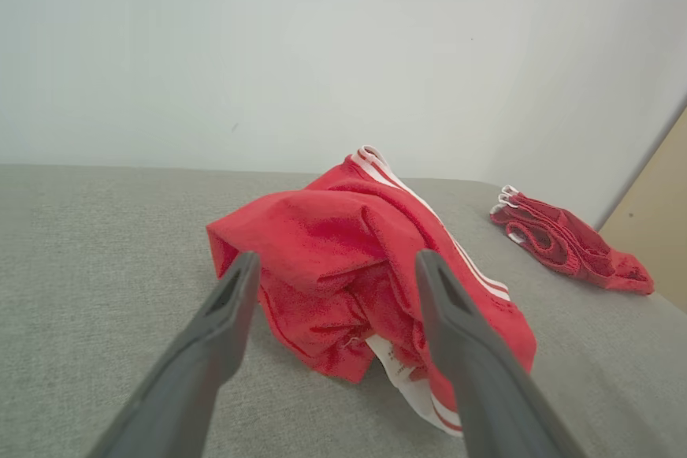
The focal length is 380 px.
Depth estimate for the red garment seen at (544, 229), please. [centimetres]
Estimated at 43.3 cm.
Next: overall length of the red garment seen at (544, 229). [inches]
Somewhere around 7.4 in.
